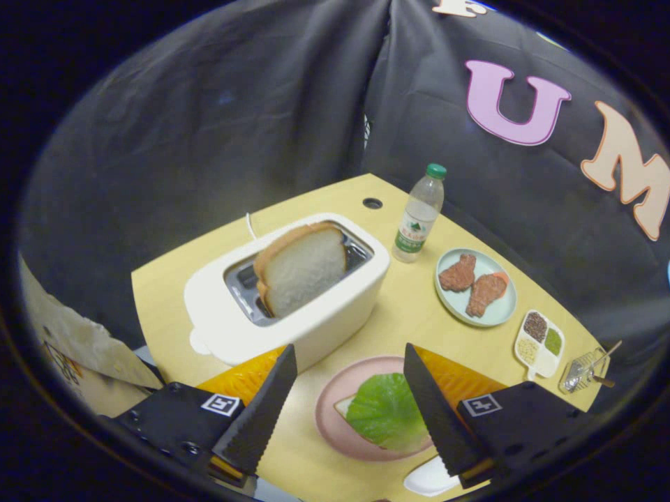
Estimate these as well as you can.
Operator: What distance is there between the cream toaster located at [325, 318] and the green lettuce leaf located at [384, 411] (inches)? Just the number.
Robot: 7.1
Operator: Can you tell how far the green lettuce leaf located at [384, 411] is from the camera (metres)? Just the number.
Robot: 0.212
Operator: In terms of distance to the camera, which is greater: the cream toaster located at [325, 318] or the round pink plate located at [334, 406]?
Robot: round pink plate
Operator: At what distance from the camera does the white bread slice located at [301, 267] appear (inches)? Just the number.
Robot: 6.9
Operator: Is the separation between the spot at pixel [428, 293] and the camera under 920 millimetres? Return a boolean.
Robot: True
